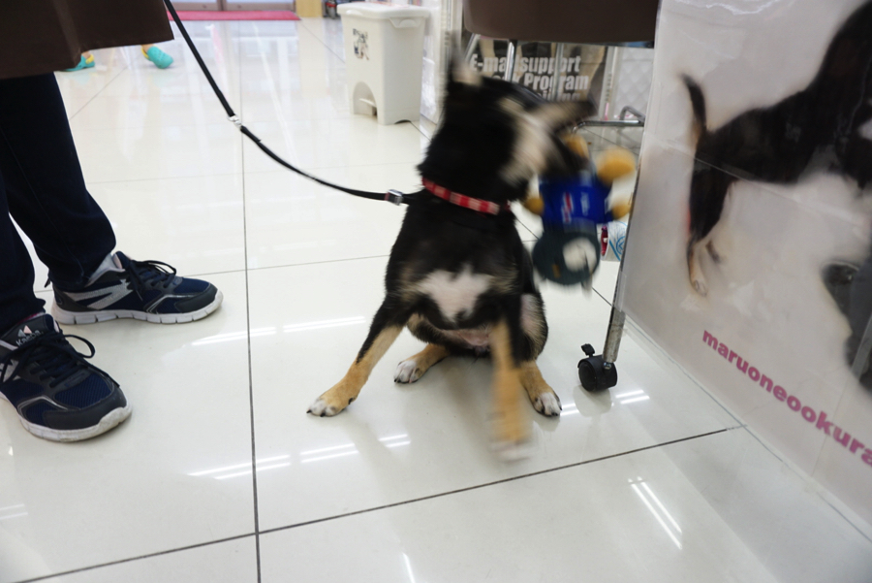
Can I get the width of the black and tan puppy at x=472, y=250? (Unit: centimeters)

15 cm

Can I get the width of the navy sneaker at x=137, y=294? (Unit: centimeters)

9 cm

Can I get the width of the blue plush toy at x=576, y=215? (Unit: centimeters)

11 cm

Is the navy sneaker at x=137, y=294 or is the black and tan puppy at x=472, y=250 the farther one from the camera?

the navy sneaker

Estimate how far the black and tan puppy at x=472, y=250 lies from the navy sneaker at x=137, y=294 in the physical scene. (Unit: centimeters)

60 cm

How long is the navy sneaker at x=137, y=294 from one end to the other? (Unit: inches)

10 in

